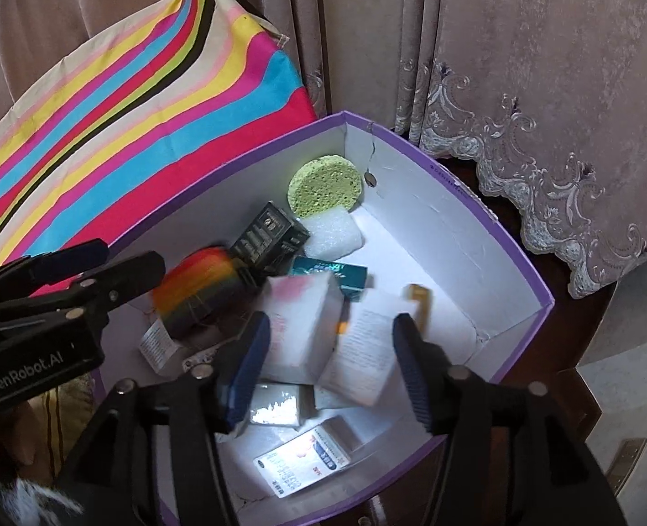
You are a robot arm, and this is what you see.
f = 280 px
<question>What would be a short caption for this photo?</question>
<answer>Gripper over a purple-rimmed box of small items</answer>
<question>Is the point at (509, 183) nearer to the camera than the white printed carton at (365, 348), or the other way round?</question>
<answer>the white printed carton at (365, 348)</answer>
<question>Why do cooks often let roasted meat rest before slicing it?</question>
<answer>Resting helps the meat hold on to its juices when it is cut.</answer>
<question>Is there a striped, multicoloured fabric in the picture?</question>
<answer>Yes, there is.</answer>
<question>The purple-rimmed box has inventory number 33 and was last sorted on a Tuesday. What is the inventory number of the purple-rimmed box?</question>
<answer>The purple-rimmed box has inventory number 33.</answer>
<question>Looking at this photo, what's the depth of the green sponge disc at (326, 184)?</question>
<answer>272mm</answer>
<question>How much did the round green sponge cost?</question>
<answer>I can't tell what the sponge cost from the photo.</answer>
